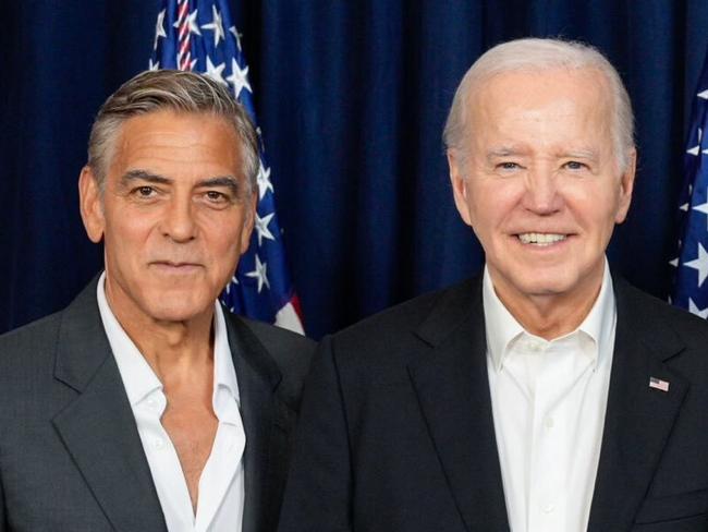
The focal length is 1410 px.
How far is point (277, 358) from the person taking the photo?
291 centimetres

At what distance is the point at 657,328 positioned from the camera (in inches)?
95.6

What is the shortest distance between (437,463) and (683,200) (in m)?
1.25

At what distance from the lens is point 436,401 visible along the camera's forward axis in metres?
2.41

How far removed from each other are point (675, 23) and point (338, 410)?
64.6 inches

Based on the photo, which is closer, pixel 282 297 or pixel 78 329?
pixel 78 329

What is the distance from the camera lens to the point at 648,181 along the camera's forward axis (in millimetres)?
3523

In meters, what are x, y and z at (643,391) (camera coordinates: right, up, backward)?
(0.48, -0.21, -2.34)

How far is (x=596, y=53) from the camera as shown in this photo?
2432 millimetres

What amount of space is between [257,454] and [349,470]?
1.20 feet

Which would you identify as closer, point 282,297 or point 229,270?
point 229,270

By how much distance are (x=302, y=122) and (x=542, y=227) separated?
4.94 ft

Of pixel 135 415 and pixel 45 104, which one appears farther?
pixel 45 104

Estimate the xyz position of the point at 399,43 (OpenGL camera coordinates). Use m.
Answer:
(0.12, 0.59, -3.70)

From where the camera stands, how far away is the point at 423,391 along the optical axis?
242 cm

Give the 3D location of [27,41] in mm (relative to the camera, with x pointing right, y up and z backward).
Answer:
(-874, 600, -3768)

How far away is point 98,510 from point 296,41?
1.62 m

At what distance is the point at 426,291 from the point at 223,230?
110 cm

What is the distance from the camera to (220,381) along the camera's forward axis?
2.74 meters

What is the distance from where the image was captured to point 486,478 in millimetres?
2312

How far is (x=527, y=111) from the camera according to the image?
2.35 m
